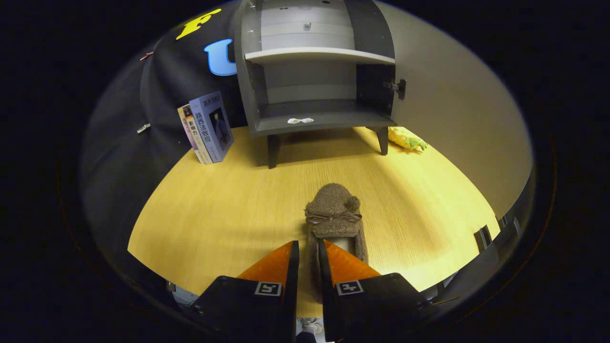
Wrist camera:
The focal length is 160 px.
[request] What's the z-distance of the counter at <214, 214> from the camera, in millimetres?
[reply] ~274 mm.
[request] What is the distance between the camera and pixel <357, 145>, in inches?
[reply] ~17.5 in.
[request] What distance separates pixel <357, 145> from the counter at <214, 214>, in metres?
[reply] ~0.429 m.
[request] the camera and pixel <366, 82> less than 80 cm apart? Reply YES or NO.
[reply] YES.
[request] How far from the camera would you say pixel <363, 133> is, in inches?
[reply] ~20.0 in.
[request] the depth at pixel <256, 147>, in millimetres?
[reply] ~476 mm.
